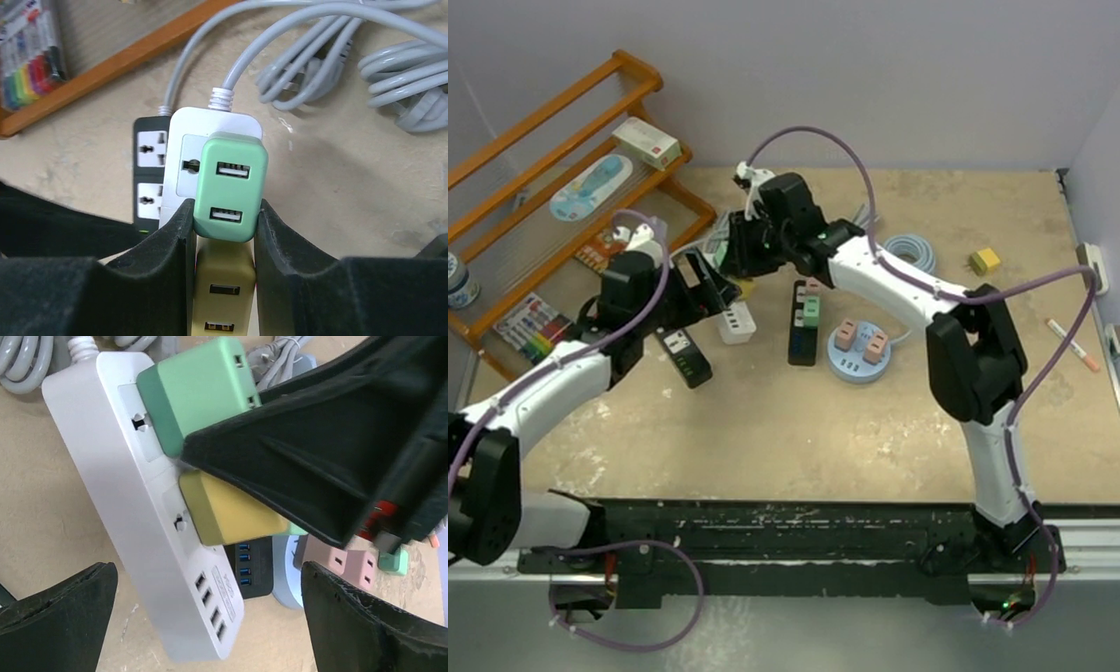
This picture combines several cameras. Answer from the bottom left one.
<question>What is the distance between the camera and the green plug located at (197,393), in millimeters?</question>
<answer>It's 145 millimeters away.</answer>
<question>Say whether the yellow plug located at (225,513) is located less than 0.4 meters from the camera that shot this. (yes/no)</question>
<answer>Yes</answer>
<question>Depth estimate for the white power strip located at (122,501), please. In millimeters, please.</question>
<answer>Close to 152 millimeters.</answer>
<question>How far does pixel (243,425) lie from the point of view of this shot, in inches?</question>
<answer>It's roughly 5.4 inches from the lens.</answer>
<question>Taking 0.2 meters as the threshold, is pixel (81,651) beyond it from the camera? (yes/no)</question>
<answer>No</answer>
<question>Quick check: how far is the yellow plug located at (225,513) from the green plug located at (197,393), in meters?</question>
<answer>0.056 meters or so.</answer>
